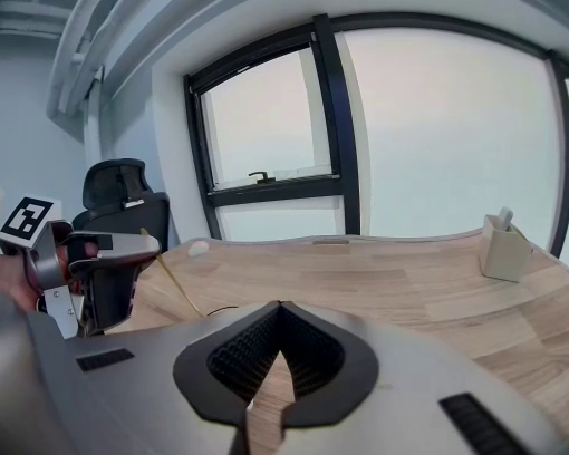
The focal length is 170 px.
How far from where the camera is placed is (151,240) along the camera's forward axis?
7.00 inches

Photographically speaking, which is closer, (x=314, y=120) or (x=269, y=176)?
(x=314, y=120)

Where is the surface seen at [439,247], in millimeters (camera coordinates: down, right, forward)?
(60, 426, 369)

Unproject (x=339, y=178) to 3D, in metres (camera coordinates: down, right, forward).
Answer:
(-0.222, 0.255, 0.734)

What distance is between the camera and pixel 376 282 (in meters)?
0.318

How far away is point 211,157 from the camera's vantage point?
97.5 centimetres

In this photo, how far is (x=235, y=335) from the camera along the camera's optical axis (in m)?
0.072

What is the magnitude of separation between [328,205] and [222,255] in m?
0.567

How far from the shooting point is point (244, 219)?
104.6 centimetres

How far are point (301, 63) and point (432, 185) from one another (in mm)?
903

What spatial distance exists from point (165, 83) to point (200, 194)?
2.368 ft

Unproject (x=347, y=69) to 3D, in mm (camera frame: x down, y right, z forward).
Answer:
(-737, 296, 576)

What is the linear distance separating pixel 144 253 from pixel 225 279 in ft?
0.905

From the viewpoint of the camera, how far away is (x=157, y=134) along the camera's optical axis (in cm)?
69.0

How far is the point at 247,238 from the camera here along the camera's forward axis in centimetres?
109.3

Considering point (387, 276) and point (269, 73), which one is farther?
point (269, 73)

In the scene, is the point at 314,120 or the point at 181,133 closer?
the point at 314,120

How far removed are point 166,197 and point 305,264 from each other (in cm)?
75.8

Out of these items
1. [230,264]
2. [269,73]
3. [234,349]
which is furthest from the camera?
[269,73]

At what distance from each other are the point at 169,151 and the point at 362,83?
1053mm

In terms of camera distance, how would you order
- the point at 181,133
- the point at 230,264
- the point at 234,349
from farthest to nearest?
1. the point at 181,133
2. the point at 230,264
3. the point at 234,349

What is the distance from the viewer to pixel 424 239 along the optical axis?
0.427 metres

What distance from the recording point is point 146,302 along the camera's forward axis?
337 millimetres
